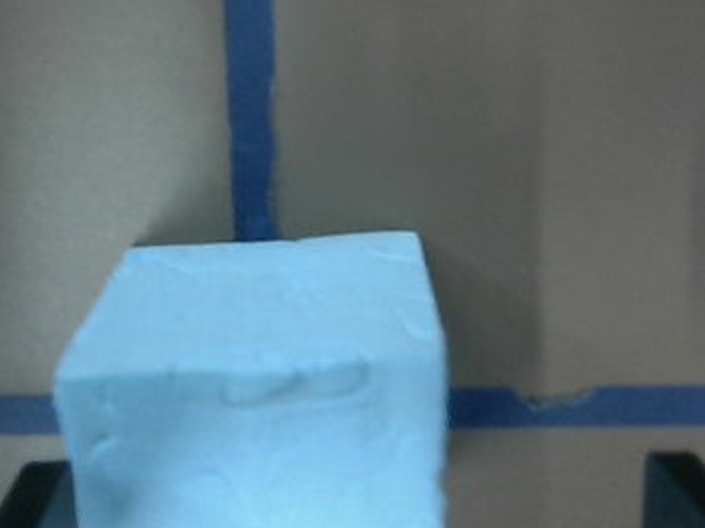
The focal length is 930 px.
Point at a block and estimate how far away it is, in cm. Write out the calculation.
Location: (250, 387)
Opposite edges: (63, 434), (446, 427)
Size in pixels = √((446 − 63)² + (434 − 427)²) = 383 px
Physical size ≈ 5.8 cm
Depth = focal length × physical size ÷ size in pixels = 930 × 5.8 ÷ 383 = 14.1 cm
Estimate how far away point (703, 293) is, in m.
0.19
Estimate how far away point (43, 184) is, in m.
0.20
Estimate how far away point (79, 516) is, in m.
0.14
